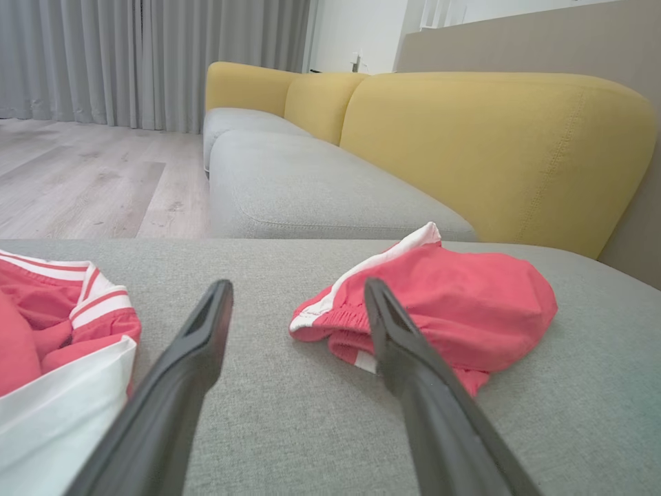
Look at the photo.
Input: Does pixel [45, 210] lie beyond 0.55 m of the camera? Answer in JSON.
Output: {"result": true}
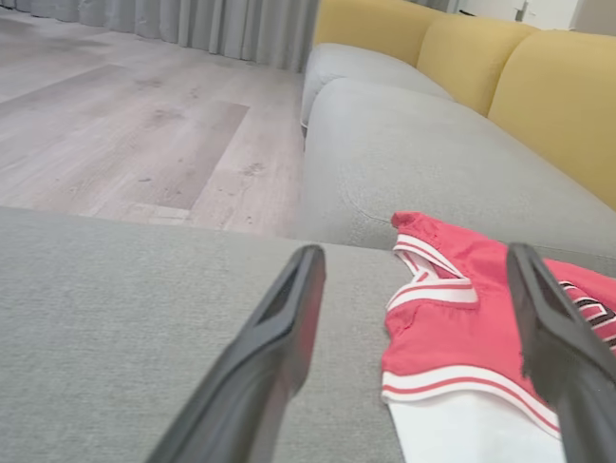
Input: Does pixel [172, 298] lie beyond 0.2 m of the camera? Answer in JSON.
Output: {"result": true}
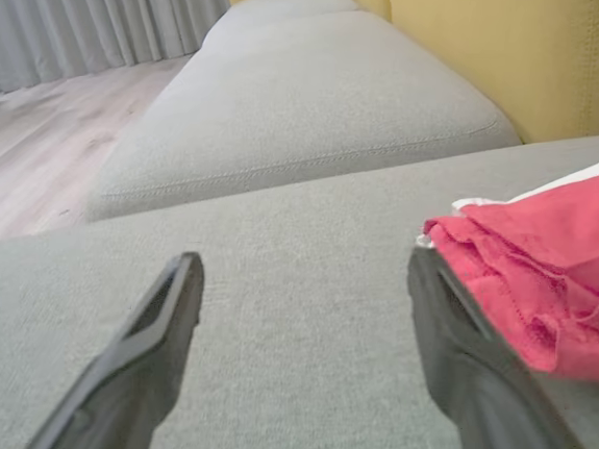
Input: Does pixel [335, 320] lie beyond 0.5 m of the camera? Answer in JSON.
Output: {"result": false}
